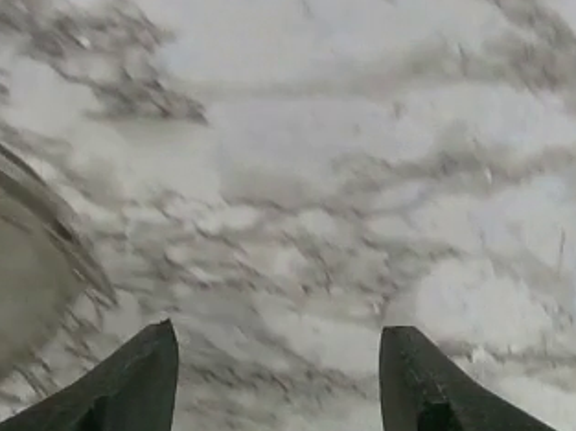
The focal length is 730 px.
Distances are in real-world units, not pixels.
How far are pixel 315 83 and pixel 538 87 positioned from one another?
0.383 feet

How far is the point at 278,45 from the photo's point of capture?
0.404 metres

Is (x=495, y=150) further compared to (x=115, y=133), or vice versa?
(x=115, y=133)

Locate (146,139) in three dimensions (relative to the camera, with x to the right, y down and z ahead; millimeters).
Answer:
(-78, -42, 406)

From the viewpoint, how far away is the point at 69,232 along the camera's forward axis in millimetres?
403

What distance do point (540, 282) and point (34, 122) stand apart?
0.955 feet

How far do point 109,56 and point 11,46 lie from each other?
0.203ft

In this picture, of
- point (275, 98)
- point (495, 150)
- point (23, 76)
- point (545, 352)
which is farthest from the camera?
point (23, 76)

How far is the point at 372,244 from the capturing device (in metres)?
0.372

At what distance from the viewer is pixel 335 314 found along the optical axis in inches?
14.51

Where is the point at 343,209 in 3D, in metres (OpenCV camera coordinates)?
(0.029, -0.003, 0.379)

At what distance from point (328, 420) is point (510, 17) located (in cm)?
23.1

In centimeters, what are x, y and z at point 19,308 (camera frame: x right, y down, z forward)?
(-14.7, 5.1, 40.0)

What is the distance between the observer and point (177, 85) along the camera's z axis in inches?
16.13

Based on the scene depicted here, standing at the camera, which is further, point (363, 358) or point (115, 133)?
point (115, 133)

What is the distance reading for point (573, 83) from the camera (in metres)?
0.371

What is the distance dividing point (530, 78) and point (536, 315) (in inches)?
4.84

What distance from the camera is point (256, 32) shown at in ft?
1.338

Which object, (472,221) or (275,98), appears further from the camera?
(275,98)

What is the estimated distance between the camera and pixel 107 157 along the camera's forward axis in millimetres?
408

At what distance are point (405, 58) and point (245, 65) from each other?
0.088 m

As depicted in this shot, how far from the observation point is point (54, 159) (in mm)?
414

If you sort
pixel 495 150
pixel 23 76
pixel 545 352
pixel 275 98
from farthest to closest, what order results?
pixel 23 76 → pixel 275 98 → pixel 495 150 → pixel 545 352
